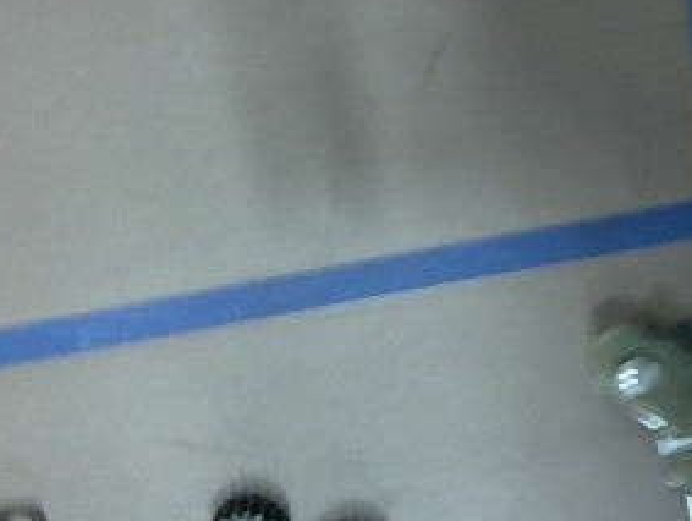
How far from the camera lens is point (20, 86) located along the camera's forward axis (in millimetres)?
283

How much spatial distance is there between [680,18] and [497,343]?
0.093 m

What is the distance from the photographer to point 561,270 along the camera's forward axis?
0.282 metres

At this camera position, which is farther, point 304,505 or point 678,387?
point 304,505

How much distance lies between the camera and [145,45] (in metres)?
0.278

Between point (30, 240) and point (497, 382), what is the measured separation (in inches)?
4.81

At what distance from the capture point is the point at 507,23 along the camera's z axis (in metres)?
0.269

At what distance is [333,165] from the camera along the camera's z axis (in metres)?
0.281

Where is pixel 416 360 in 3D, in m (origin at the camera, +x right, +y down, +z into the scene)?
(0.018, 0.025, 0.290)

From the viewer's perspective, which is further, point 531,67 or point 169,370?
point 169,370

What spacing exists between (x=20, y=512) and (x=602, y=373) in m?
0.153

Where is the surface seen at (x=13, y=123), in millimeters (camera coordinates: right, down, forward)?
(-81, -34, 285)

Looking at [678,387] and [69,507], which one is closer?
[678,387]

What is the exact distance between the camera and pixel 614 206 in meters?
0.277

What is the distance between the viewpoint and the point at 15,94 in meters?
0.283

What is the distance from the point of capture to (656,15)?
0.266 m

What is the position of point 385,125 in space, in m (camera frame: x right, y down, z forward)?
(0.010, -0.033, 0.278)

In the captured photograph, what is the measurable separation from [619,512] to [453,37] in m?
0.130

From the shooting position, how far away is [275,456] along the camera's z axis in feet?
0.982

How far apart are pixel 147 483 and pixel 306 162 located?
9.3cm

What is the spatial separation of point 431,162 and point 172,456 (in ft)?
0.330
